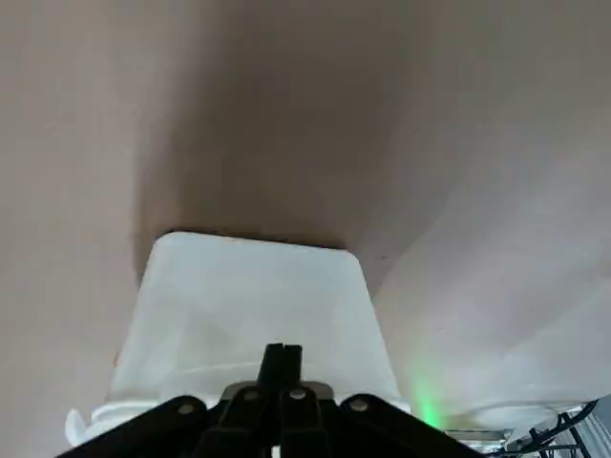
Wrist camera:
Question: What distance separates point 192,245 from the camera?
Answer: 8.3 inches.

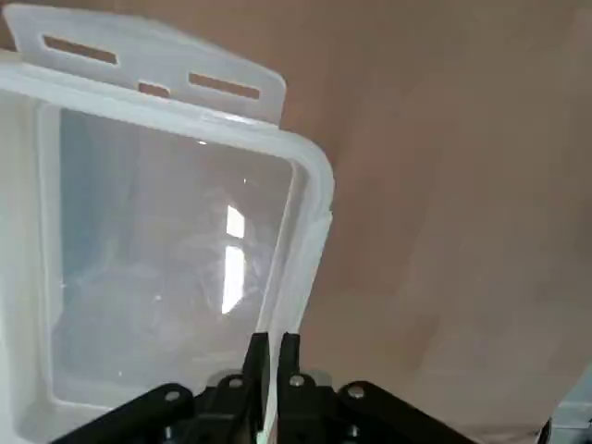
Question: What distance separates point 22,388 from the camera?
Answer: 8.2 inches.

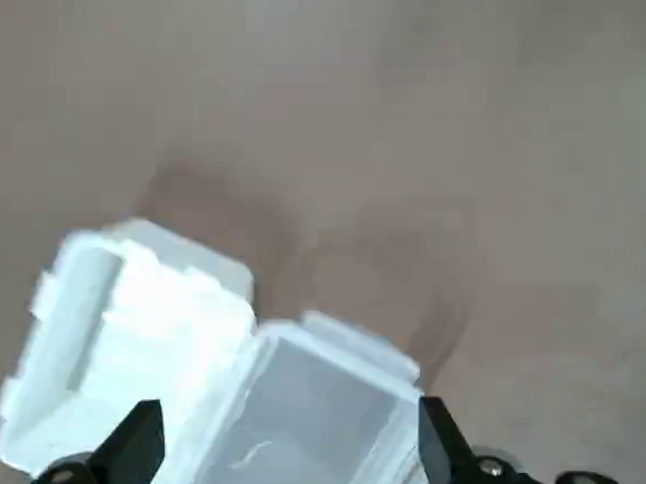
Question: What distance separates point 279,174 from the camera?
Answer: 16.2 inches.

